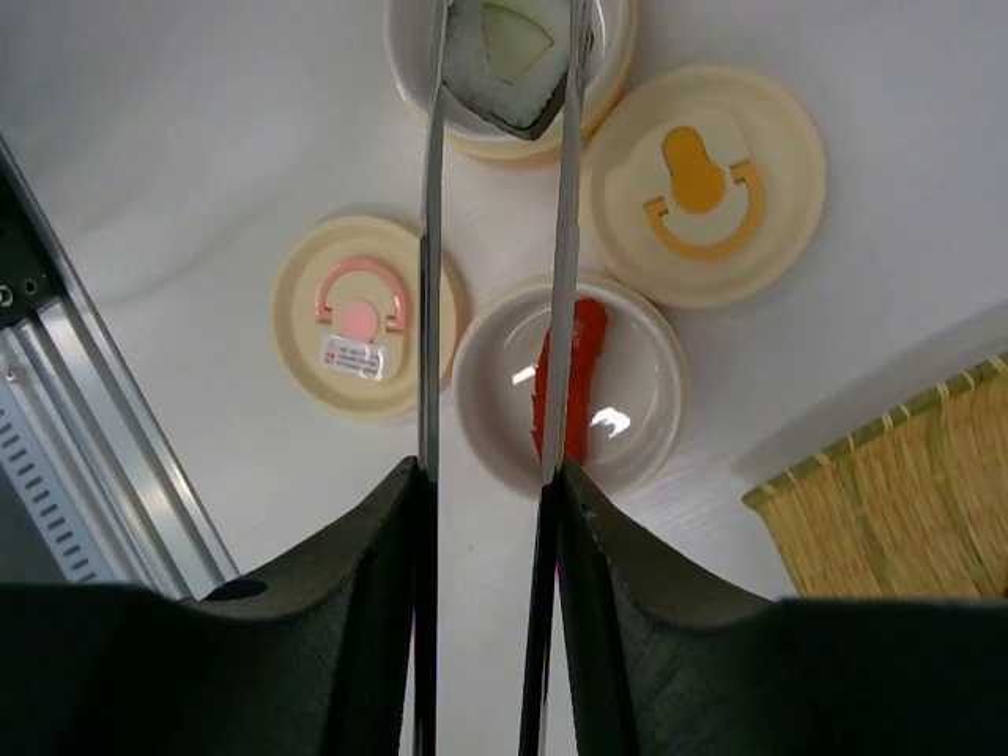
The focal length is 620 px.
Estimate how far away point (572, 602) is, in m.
0.115
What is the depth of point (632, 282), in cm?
31.1
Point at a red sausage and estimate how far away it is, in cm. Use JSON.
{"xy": [581, 355], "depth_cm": 29.3}
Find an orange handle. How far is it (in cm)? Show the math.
Pixel: (701, 188)
Endpoints: (671, 130), (710, 209)
Span in pixels = sqrt((710 - 671)^2 + (209 - 130)^2) = 88 px
Actual span: about 4.2 cm
Distance = focal length * actual span / span in pixels = 620 * 4.2 / 88 = 29.6 cm
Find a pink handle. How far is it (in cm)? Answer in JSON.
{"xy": [366, 315], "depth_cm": 34.2}
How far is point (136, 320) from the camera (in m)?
0.395
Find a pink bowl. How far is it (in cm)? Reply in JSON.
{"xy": [630, 402], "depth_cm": 32.8}
